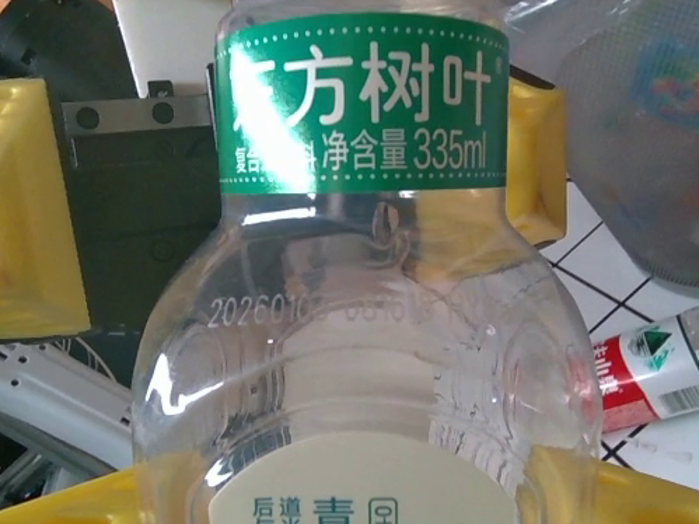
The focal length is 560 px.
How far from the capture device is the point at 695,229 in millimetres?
379

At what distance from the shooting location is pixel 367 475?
0.064 m

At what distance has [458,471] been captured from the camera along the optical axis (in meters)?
0.065

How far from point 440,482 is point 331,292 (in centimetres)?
2.7

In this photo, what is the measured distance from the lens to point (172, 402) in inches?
2.81

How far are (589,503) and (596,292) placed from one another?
1.582 feet

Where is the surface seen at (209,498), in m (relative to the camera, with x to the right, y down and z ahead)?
(-0.017, 0.029, 0.066)

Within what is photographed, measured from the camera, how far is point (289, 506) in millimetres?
64

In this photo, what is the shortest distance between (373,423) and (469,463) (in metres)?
0.013

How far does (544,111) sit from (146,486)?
9.5cm

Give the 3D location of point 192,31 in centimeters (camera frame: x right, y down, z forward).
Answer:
(-4.4, -6.5, 15.8)

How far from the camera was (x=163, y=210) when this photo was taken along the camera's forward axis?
6.09 inches

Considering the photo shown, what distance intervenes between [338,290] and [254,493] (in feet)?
0.088

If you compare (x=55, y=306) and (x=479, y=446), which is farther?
(x=55, y=306)

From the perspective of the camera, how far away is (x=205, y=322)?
2.94 inches

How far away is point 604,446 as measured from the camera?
399 millimetres

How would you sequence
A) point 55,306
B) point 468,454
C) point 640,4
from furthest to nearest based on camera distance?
point 640,4
point 55,306
point 468,454

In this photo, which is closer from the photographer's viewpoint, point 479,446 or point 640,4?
point 479,446

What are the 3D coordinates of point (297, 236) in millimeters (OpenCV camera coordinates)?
(-7, -4, 77)

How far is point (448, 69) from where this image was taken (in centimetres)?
7.7

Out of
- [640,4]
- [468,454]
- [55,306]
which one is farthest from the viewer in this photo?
[640,4]

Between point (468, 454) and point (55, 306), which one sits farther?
point (55, 306)

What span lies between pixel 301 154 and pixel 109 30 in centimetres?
17.5
